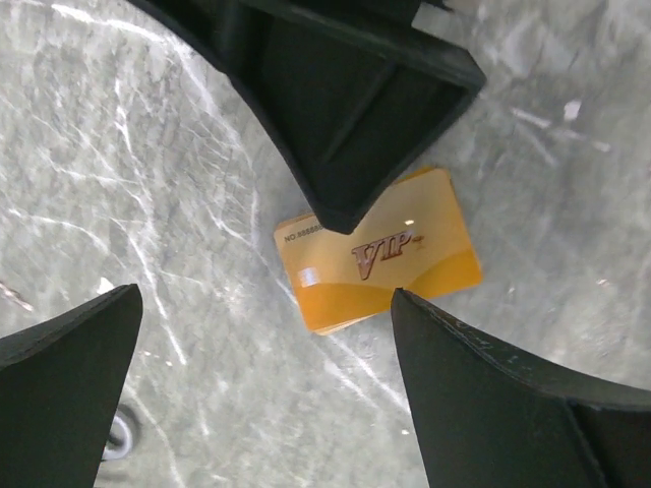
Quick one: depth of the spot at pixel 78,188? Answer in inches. 10in
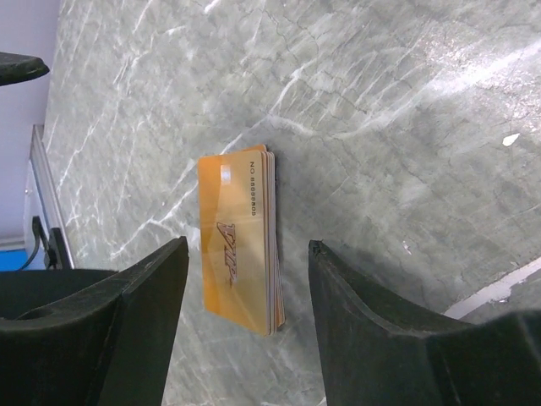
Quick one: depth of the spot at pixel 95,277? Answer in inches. 6in
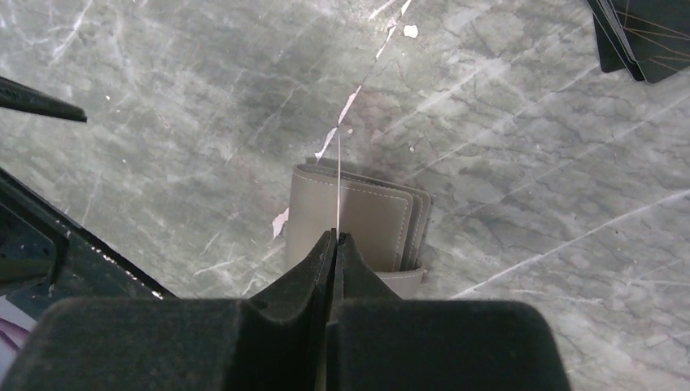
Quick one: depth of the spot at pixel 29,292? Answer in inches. 13in
